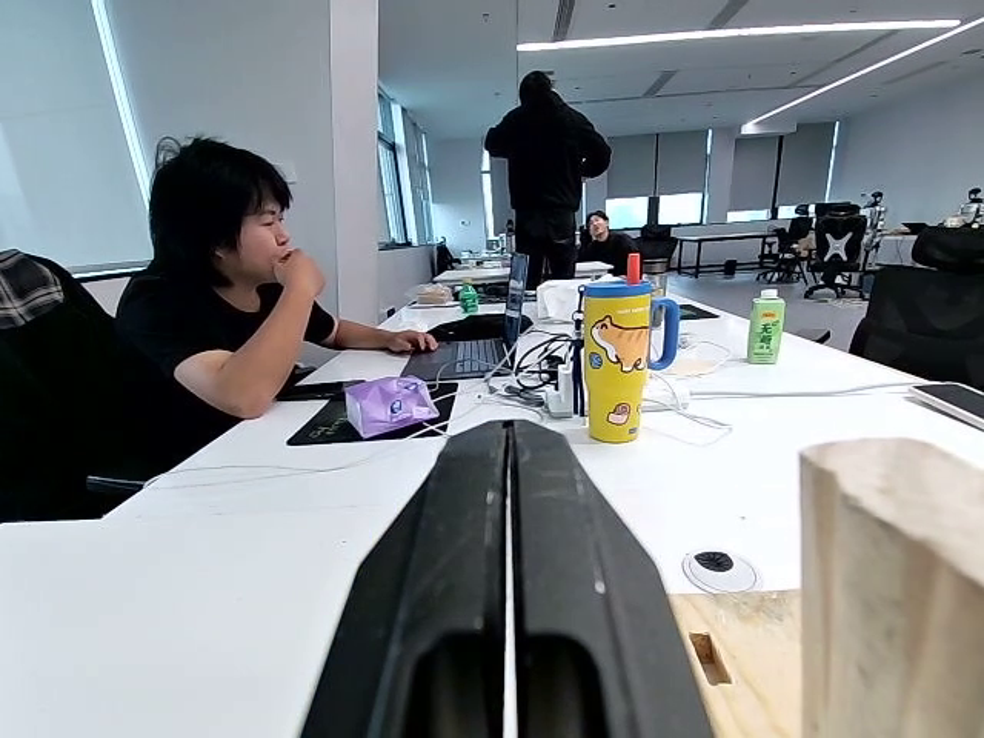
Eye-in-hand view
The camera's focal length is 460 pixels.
[request] How much is the distance from the yellow mug at (618, 360) to the white worktop at (185, 600)?
[reply] approx. 50.9 cm
[request] The length of the yellow mug at (618, 360) is what?
[reply] approx. 20.5 cm
[request] which is nearer, the yellow mug at (618, 360) or the white worktop at (185, 600)
[reply] the white worktop
